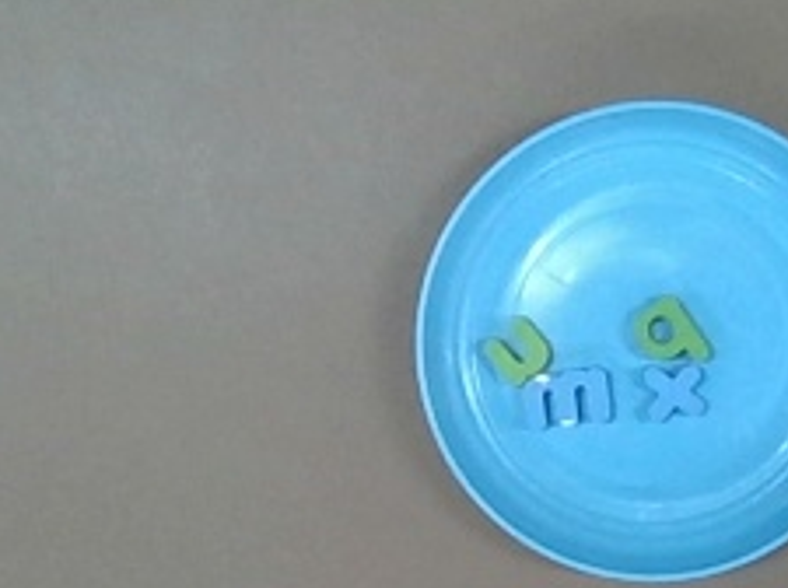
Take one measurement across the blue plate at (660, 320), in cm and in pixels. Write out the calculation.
True size ≈ 19.9 cm
Opposite edges: (656, 103), (656, 579)
Size in pixels = 579 - 103 = 476 px
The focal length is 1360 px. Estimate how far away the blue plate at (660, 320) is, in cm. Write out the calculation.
Distance = focal length × true size / size in pixels = 1360 × 19.9 / 476 = 56.9 cm
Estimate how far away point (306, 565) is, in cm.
60.6
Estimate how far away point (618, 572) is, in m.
0.580
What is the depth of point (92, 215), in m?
0.581
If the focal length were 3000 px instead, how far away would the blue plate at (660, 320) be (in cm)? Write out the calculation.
Distance = focal length × true size / size in pixels = 3000 × 19.9 / 476 = 125.4 cm
